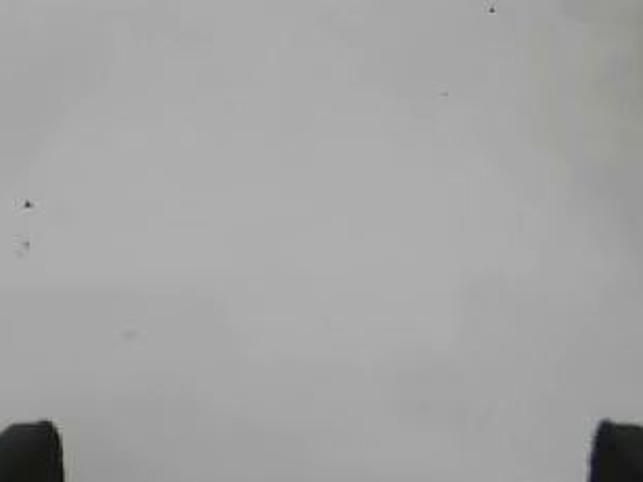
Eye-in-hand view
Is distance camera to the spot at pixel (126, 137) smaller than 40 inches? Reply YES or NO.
YES
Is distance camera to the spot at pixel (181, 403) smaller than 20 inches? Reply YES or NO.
YES
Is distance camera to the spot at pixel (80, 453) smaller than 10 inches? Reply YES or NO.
NO
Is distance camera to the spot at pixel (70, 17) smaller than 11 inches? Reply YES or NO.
NO
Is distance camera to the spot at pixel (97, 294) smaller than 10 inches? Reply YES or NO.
NO
